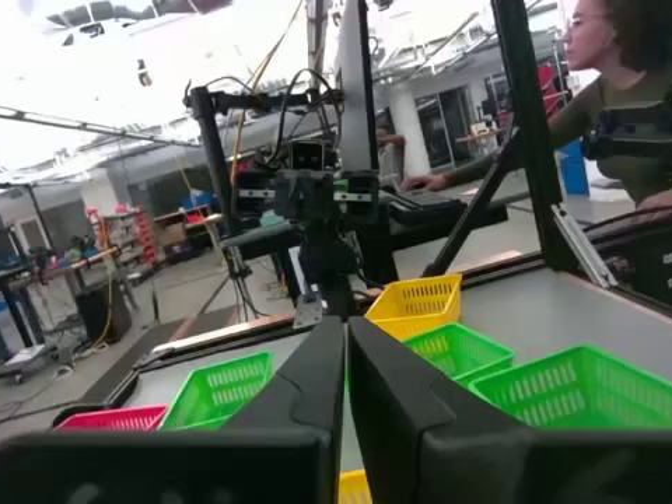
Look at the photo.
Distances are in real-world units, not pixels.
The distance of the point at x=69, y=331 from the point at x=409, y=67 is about 3.63 m.
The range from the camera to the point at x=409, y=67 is 3.78 m.
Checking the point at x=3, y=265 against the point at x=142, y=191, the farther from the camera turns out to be the point at x=142, y=191.
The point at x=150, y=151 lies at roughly 4.21 m from the camera.
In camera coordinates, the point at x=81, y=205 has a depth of 4.06 m.
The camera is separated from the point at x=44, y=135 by 3.89 m.
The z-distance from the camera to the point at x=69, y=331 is 3.72 m.
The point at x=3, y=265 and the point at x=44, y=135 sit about 1.23 m from each other.
